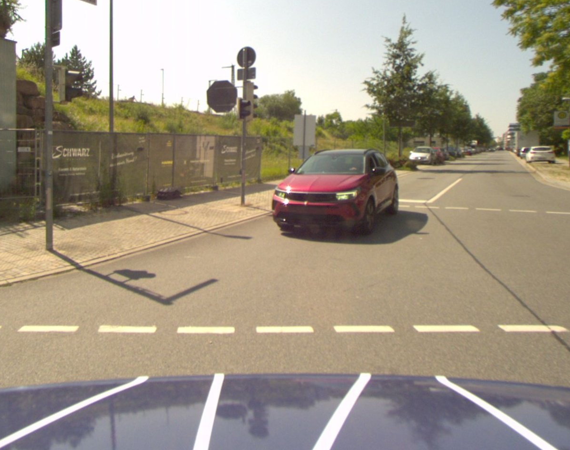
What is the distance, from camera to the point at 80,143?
9.67 metres

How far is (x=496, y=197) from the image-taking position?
15.6m

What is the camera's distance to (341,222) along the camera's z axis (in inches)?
326

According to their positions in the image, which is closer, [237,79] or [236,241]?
[236,241]

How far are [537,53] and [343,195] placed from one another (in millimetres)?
20867

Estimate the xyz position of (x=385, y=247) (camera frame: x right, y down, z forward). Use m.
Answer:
(1.68, 0.34, 8.08)

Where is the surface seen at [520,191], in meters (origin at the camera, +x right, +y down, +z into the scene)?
(8.28, -1.34, 17.03)

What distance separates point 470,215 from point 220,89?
7.16m

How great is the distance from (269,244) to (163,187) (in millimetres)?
5786

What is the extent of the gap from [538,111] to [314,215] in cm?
5487

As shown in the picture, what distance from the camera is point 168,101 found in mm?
42389

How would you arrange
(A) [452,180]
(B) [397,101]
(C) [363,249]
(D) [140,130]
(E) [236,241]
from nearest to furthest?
(C) [363,249], (E) [236,241], (A) [452,180], (D) [140,130], (B) [397,101]

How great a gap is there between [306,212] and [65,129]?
34.7ft

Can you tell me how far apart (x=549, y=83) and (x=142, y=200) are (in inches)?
864

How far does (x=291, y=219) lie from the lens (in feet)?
28.2

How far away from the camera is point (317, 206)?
8.34 metres

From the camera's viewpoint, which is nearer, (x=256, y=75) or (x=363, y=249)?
(x=363, y=249)

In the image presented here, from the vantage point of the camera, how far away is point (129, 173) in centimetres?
1128

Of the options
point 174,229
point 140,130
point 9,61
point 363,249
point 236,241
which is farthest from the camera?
point 140,130

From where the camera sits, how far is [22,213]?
27.8 feet

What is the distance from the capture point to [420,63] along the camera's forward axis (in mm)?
30038

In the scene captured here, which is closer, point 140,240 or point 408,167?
point 140,240

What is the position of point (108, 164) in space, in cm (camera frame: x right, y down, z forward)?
(-462, -153, 1056)
